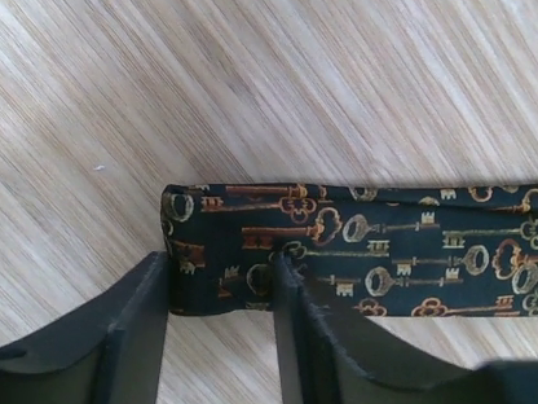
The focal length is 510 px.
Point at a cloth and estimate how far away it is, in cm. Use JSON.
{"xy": [533, 250], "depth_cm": 15.8}
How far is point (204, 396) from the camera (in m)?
0.16
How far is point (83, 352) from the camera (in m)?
0.07
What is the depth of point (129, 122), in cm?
14.3
